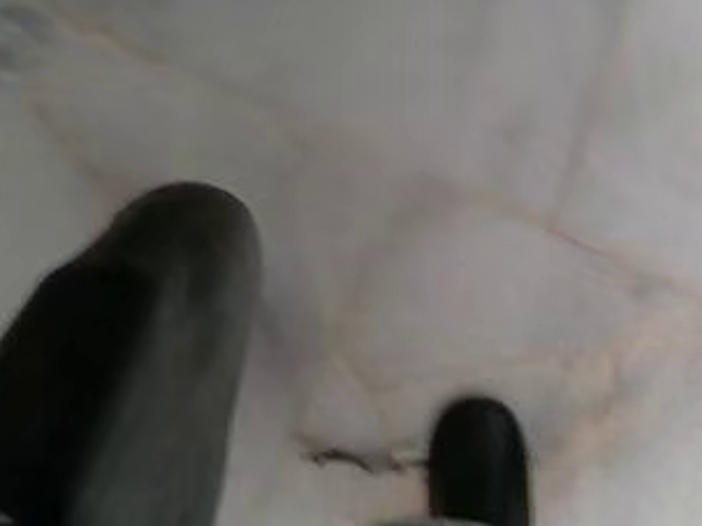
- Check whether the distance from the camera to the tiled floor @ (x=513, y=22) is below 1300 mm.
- Yes
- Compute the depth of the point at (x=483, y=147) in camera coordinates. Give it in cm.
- 67.1 cm
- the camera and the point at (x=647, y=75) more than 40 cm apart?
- Yes
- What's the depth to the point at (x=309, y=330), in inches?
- 26.8 in
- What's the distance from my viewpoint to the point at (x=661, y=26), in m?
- 0.654 m
